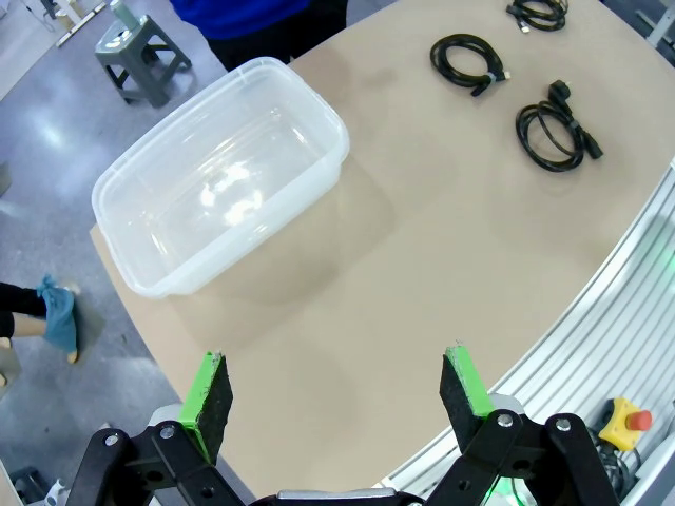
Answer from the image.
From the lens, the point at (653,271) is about 598mm away.
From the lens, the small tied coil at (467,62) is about 582mm away.
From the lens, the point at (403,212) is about 528mm away.
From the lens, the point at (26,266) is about 1621mm away.
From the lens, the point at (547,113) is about 536mm away.
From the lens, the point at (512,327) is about 475mm away.
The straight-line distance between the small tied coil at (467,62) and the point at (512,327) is 452mm.
